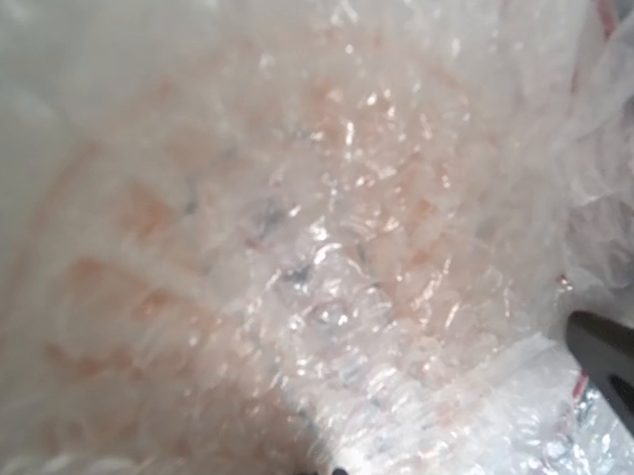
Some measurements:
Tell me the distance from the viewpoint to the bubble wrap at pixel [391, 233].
8.4 centimeters.
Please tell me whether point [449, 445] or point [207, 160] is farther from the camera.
Point [449, 445].
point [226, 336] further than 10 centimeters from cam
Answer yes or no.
No.
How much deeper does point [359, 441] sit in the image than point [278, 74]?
3.0 centimeters.
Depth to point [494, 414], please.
12.3 centimeters.
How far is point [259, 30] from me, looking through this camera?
6.5 centimeters.
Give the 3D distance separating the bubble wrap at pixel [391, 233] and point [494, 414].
7.0 centimeters.
